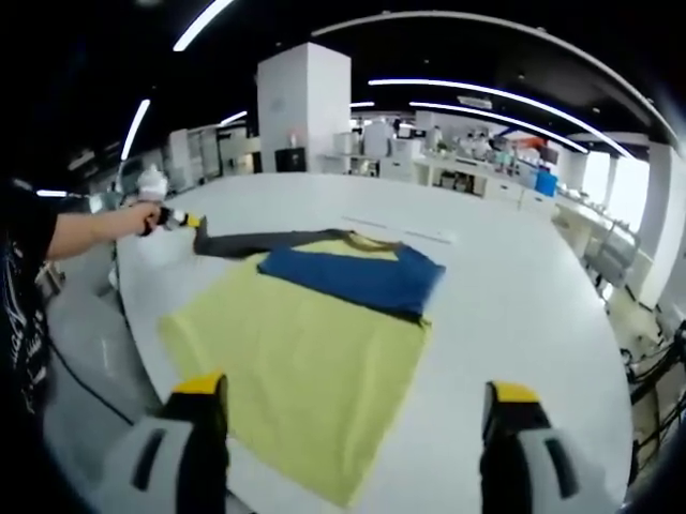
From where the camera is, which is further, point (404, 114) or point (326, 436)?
point (404, 114)

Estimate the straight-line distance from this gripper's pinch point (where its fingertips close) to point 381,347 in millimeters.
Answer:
120

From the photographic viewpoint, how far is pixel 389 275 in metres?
0.370

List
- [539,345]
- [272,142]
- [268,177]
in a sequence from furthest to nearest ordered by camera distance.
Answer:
1. [272,142]
2. [268,177]
3. [539,345]

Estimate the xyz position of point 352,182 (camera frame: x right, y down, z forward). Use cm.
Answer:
(-0.1, -42.5, 98.0)

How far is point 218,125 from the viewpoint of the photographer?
161.59 inches

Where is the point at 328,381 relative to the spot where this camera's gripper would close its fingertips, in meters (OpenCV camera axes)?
(-0.036, 0.055, 0.085)

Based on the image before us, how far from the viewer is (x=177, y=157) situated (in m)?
3.642

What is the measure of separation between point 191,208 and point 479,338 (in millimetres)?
1199

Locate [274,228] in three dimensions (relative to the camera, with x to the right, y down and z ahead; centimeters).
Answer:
(-20.2, -12.0, 55.7)

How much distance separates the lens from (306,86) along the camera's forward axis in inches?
82.33

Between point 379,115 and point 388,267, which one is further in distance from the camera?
point 379,115

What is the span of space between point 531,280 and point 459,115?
604.3 centimetres

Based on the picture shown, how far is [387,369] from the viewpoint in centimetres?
21.9

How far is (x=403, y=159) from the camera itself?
85.71 inches

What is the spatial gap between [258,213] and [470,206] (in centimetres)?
76.0

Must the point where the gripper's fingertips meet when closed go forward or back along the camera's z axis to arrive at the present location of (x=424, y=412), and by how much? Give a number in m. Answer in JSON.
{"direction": "forward", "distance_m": 0.052}

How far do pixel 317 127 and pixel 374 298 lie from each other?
9.960 ft

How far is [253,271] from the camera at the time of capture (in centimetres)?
37.7

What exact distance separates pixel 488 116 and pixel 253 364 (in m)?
6.490

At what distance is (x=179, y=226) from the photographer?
39.4 centimetres

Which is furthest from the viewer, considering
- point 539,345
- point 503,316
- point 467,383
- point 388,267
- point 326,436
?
point 388,267

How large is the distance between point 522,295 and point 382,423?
0.337m

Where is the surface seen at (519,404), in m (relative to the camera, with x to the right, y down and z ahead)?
(0.070, 0.055, 0.064)

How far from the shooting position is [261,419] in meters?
0.177

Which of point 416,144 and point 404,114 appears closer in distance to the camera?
point 416,144

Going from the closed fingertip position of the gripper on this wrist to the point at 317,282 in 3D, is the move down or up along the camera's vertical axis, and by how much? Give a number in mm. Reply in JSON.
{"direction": "up", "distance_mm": 43}
